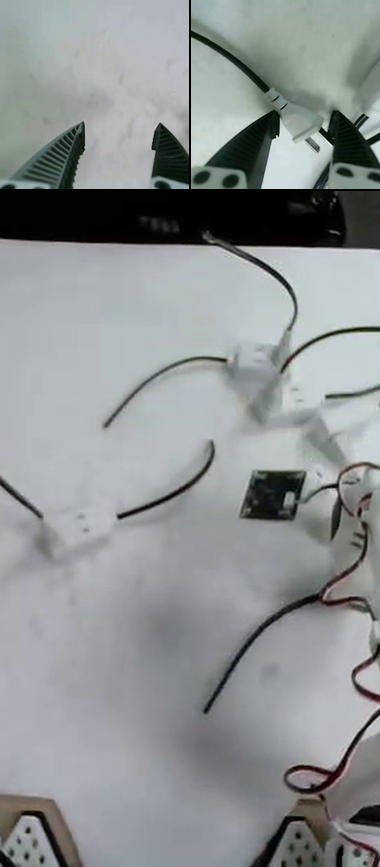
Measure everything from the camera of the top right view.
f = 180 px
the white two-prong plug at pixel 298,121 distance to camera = 108 millimetres
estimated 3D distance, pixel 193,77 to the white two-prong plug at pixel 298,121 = 67 millimetres
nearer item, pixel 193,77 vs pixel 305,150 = pixel 193,77
